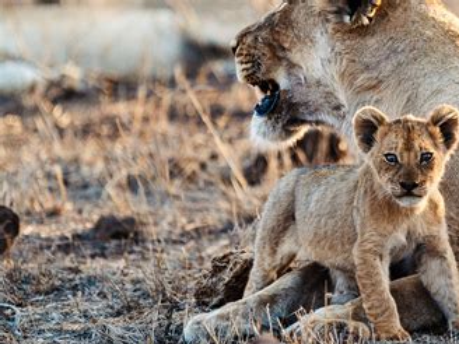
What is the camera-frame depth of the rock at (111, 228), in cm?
1713.3
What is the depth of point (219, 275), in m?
13.414
